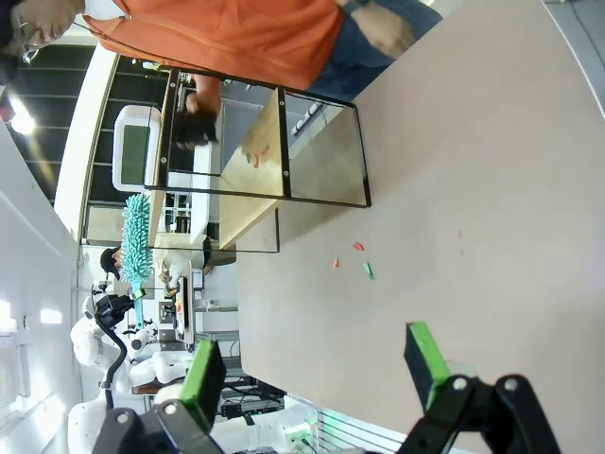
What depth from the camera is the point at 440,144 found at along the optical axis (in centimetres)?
42.6

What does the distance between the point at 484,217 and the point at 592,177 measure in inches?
5.67

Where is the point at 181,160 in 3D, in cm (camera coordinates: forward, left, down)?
(45.9, 17.4, -10.6)

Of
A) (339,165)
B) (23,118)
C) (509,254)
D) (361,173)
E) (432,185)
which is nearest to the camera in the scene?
(509,254)

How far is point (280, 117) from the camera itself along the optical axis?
1.705 feet

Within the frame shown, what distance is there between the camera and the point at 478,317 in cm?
36.0

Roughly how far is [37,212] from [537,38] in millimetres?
4320

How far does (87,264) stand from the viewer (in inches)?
194.56

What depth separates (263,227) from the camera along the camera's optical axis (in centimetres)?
101.9

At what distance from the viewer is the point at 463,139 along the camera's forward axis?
389 millimetres

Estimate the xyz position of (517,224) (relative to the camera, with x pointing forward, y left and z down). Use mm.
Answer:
(320, -235, -10)

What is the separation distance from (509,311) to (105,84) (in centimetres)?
703.6

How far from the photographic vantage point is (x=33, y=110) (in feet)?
14.745

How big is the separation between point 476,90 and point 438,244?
210 mm

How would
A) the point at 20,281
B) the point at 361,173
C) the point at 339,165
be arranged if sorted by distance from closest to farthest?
1. the point at 361,173
2. the point at 339,165
3. the point at 20,281

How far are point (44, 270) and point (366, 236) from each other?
4.329 meters

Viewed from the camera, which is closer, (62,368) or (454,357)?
(454,357)

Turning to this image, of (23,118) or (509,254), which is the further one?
(23,118)

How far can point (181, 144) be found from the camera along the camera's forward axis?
457 millimetres

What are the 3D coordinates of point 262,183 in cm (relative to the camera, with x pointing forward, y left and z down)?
(56.3, 6.9, -8.6)

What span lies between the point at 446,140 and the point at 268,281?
67.3cm

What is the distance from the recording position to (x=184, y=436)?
8.2 cm
